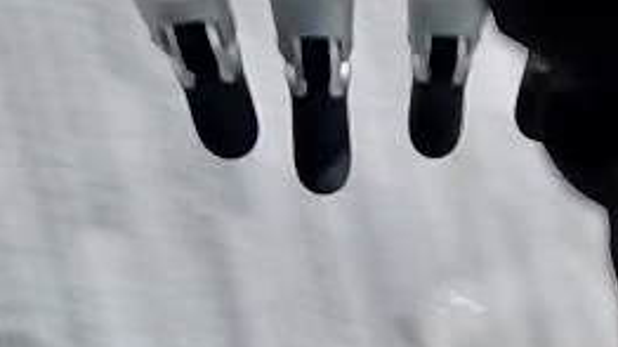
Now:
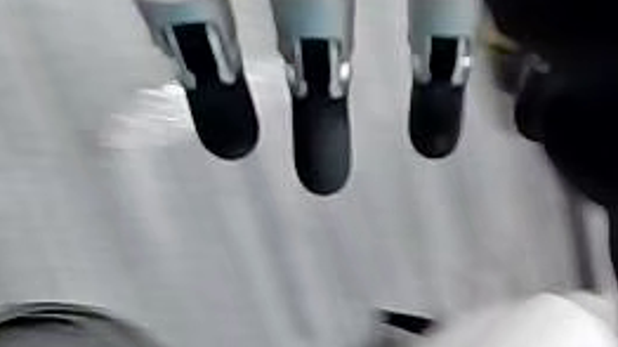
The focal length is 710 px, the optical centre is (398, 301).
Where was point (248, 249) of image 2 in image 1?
out of view
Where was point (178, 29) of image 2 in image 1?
on the gripper
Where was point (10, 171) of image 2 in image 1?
out of view
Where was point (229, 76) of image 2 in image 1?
on the gripper
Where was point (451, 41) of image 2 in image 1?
on the gripper
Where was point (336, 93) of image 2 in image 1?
on the gripper
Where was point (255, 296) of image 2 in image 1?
out of view
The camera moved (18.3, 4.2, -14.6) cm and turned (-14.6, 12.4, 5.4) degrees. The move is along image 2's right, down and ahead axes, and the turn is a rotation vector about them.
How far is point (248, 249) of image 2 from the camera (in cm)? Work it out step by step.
Same point in image 1: out of view, so can't triangulate
Depth ≈ 90.3 cm
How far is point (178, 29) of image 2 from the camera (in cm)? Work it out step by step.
Same point in image 1: it moves with the camera, so can't triangulate
Depth ≈ 14.0 cm
